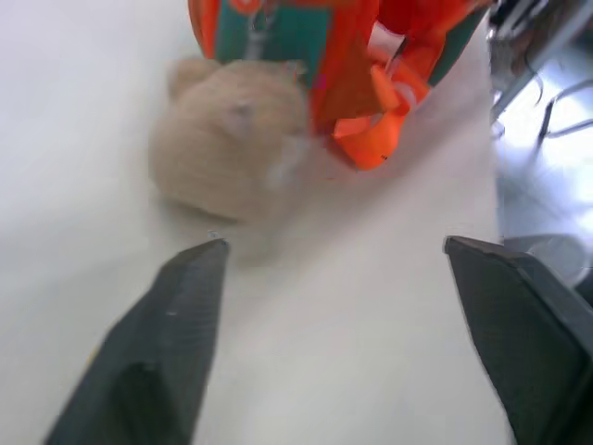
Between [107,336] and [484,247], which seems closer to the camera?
[107,336]

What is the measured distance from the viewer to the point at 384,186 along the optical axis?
25.6 centimetres

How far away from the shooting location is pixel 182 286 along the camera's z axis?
70 millimetres

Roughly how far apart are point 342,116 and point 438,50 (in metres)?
0.103

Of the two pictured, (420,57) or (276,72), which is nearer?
(276,72)

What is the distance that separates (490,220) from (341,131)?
132 mm

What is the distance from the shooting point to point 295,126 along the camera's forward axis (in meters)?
0.175

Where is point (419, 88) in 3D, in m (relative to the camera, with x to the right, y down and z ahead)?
(0.088, -0.097, 0.261)

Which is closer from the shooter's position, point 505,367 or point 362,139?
point 505,367

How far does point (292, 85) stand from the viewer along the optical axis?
17.8 centimetres

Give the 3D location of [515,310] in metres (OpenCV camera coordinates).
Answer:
(0.043, 0.017, 0.071)

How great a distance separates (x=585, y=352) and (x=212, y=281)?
0.238 ft

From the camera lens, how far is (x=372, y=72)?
183 mm

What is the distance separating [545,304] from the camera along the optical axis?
0.210 ft

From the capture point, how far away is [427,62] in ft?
0.833

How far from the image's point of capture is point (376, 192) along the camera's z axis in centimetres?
25.1

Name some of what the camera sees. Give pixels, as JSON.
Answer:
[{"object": "plush toy", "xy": [227, 139]}]

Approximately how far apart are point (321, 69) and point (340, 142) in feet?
0.209
